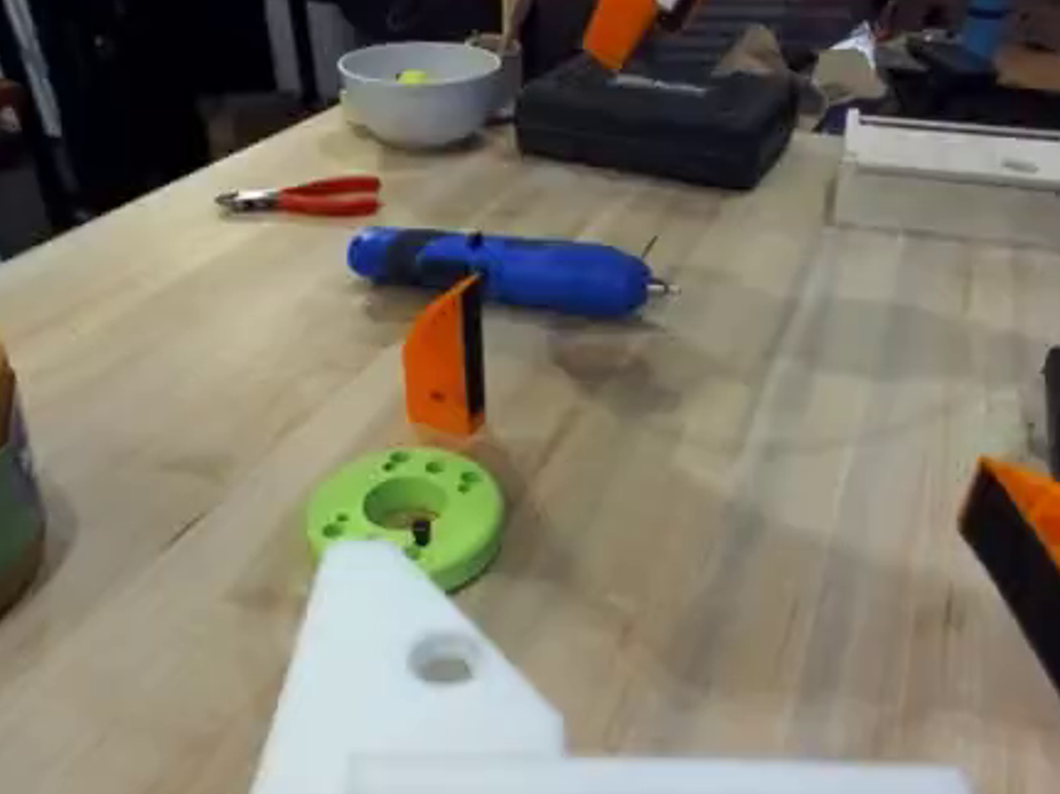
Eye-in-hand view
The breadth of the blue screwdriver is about 4.3 centimeters.
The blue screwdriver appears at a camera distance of 56.9 centimeters.
